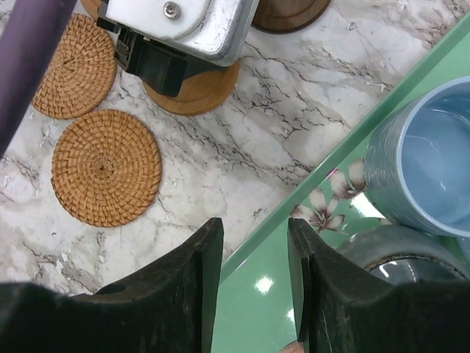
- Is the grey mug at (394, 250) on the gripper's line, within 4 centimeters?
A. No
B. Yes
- A.
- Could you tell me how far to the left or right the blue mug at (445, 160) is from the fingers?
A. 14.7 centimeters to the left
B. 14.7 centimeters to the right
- B.
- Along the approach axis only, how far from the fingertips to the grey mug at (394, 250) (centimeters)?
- 0.9 centimeters
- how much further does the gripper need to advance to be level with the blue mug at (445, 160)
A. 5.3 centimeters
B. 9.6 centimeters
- B.
